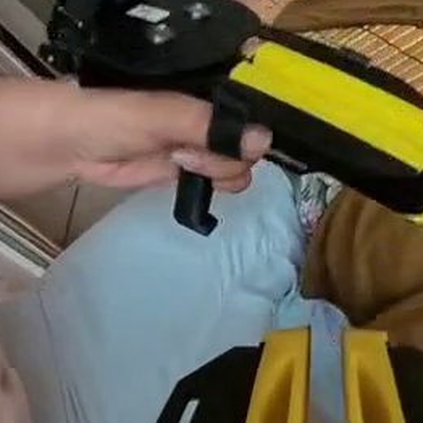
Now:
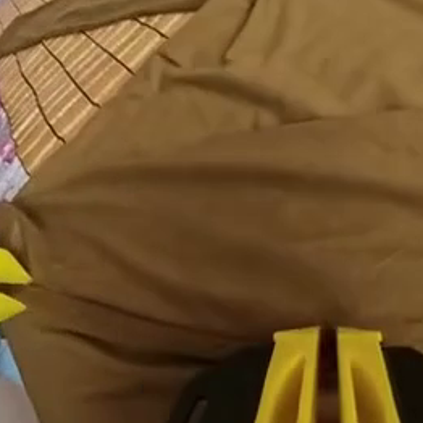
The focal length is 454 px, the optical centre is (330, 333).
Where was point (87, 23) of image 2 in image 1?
out of view
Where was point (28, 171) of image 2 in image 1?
hidden
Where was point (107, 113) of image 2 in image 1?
out of view
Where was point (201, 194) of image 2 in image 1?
out of view
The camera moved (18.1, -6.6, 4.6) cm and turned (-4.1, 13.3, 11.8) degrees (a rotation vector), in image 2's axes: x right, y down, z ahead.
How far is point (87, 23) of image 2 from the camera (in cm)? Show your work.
Same point in image 1: out of view, so can't triangulate
Depth ≈ 37.1 cm
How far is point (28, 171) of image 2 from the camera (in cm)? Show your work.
Same point in image 1: hidden, so can't triangulate
Depth ≈ 31.4 cm
